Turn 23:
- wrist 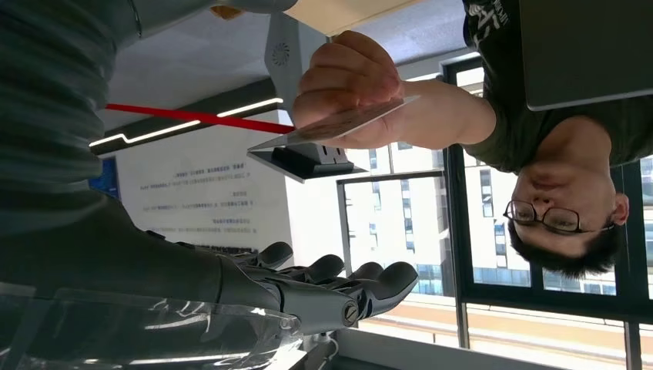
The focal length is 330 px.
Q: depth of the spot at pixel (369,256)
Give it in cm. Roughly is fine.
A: 363 cm
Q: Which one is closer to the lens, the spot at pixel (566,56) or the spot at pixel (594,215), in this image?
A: the spot at pixel (566,56)
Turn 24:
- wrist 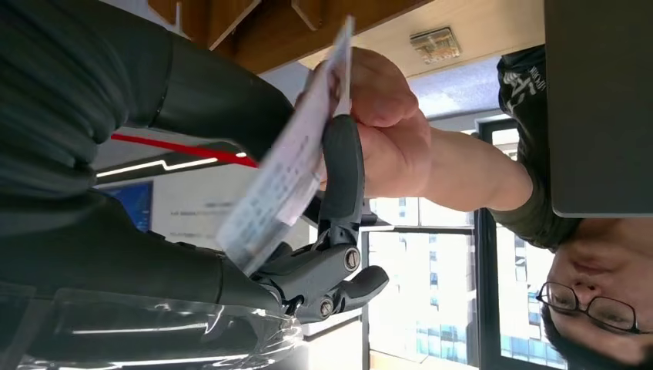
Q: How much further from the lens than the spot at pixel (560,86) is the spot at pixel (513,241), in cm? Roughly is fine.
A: 266 cm
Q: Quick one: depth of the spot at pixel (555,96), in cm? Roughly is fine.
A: 17 cm
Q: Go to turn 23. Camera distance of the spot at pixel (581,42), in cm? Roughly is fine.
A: 18 cm
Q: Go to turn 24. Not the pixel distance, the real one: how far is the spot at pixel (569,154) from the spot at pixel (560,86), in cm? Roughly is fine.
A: 4 cm
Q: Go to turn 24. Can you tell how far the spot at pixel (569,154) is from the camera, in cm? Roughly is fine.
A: 16 cm
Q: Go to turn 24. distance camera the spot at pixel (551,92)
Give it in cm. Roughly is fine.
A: 18 cm
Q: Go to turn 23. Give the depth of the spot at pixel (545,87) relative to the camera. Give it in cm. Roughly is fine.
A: 19 cm
